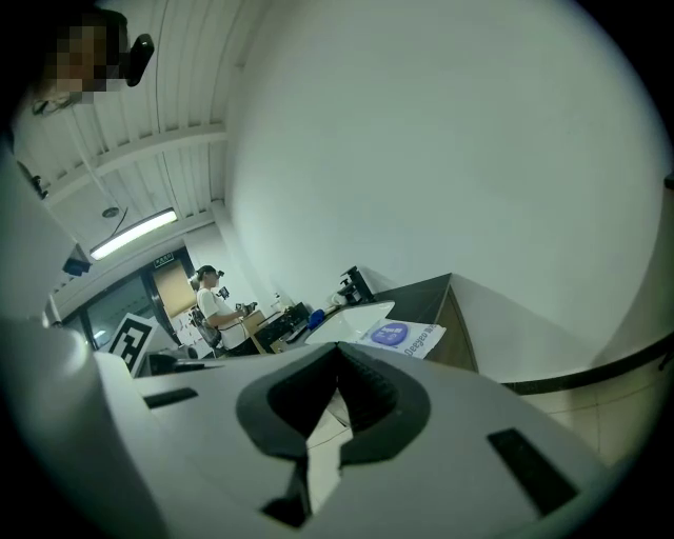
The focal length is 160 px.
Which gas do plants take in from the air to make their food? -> Carbon dioxide
Please identify which of the spot at pixel [389, 187] and the spot at pixel [413, 135] is nearest the camera. -> the spot at pixel [413, 135]
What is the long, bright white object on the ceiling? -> A ceiling light
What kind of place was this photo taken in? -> It was taken indoors, in a room with plain pale walls and a dark-topped counter or table.
The spot at pixel [230, 186] vs the spot at pixel [224, 227], which is nearer the lens? -> the spot at pixel [230, 186]
The pack at [401, 336] and the spot at pixel [326, 304]: which one is nearer to the camera? -> the pack at [401, 336]
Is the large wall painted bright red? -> No, it's white
